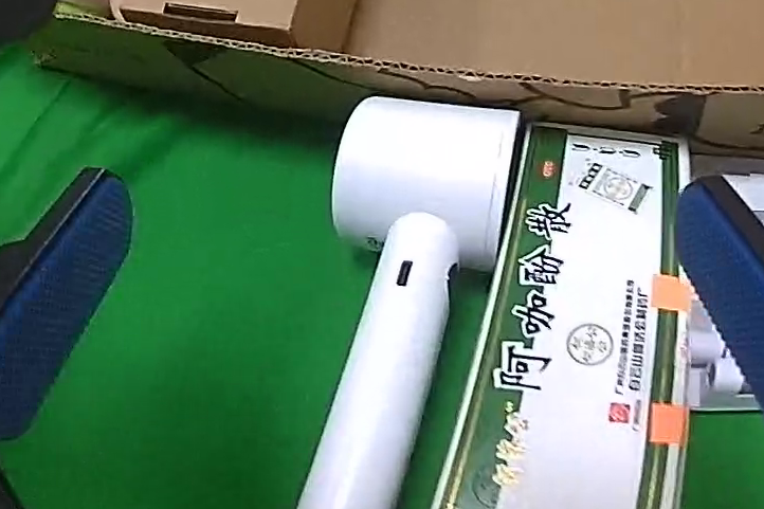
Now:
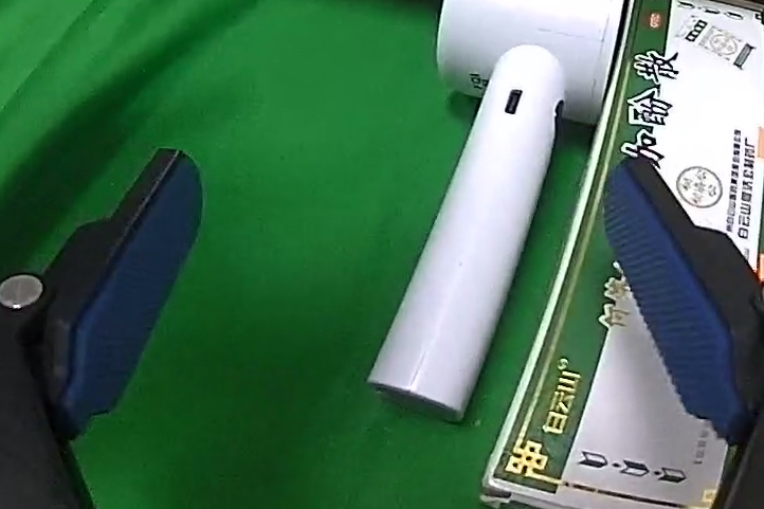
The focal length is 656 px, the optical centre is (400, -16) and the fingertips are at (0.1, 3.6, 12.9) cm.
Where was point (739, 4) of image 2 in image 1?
[635, 139]
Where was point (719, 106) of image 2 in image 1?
[611, 256]
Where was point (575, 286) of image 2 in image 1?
[470, 443]
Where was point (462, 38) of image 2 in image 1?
[356, 203]
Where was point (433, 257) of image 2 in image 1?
[341, 413]
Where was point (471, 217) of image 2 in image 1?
[373, 379]
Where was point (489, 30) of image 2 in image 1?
[381, 194]
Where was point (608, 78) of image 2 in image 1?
[500, 239]
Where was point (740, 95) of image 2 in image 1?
[634, 242]
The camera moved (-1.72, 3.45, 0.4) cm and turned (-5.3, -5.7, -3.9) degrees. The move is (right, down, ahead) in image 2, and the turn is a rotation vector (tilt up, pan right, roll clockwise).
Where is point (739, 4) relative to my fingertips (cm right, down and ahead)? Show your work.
Same point in image 1: (635, 139)
Lens distortion: too large to triangulate
Estimated depth ≈ 20.9 cm
Right of the camera ≈ 11.9 cm
Down from the camera ≈ 0.7 cm
From the fingertips = (right, down, depth) − fingertips = (11.9, 0.7, 20.9) − (0.1, 3.6, 12.9) = (11.8, -2.9, 8.0) cm
If I closed now, would that point be between the fingertips? no
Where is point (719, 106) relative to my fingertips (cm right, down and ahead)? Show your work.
Same point in image 1: (611, 256)
Lens distortion: too large to triangulate
Estimated depth ≈ 17.4 cm
Right of the camera ≈ 9.4 cm
Down from the camera ≈ 3.6 cm
From the fingertips = (right, down, depth) − fingertips = (9.4, 3.6, 17.4) − (0.1, 3.6, 12.9) = (9.3, 0.0, 4.5) cm
If I closed now, would that point be between the fingertips? no
